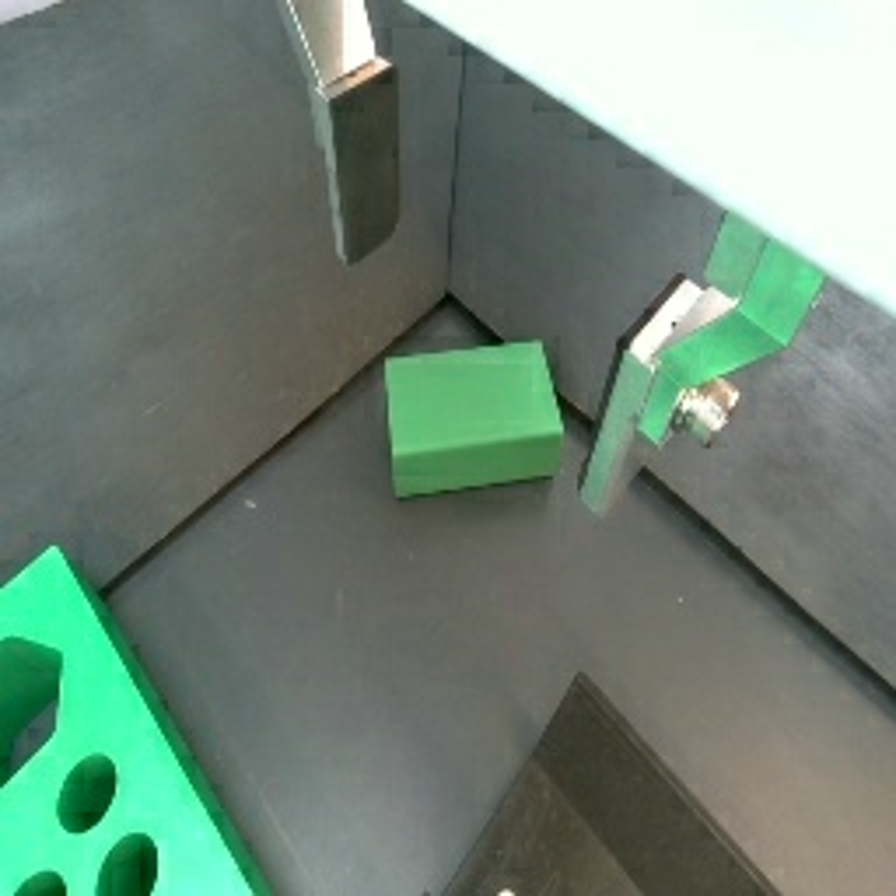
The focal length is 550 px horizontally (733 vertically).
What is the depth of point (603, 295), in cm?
35.2
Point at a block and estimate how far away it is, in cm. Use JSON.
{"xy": [470, 418], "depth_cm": 32.2}
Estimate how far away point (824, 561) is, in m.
0.29
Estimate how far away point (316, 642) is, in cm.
29.5
